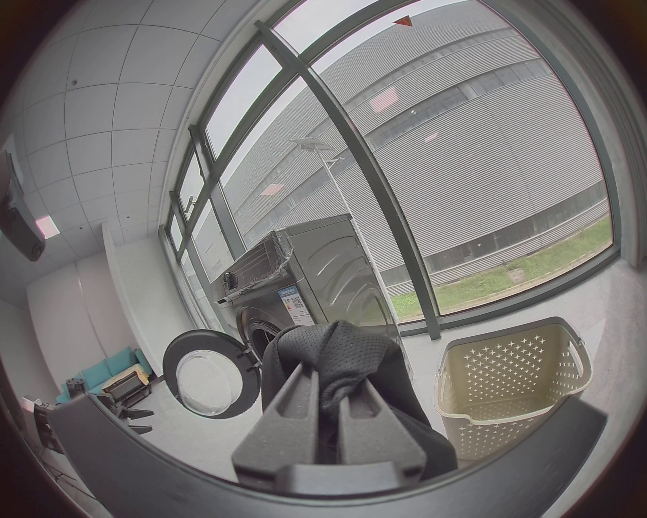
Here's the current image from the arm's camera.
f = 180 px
Relative to the camera, point (288, 133) sits at a depth of 1.13 metres.
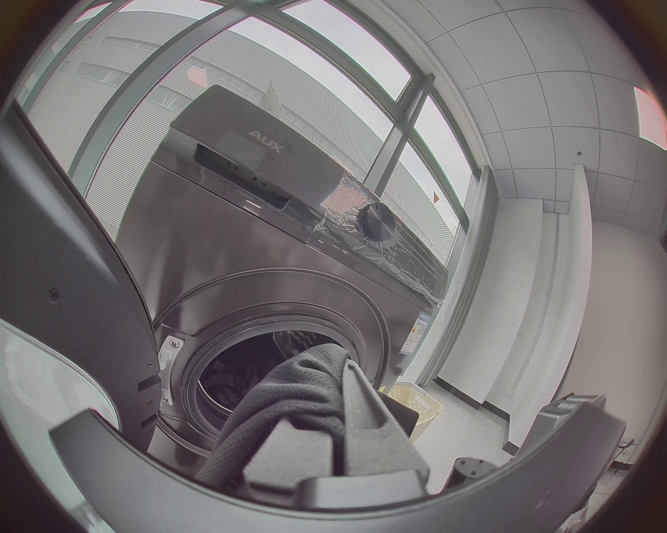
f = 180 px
Relative to the camera, point (243, 171) sits at a depth of 0.17 metres.
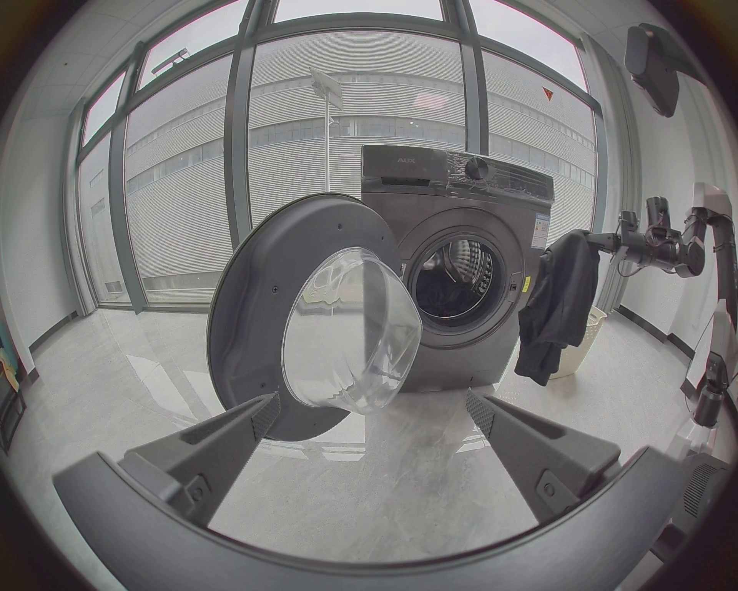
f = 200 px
Relative to the camera, point (296, 221) sits at a depth of 0.21 metres.
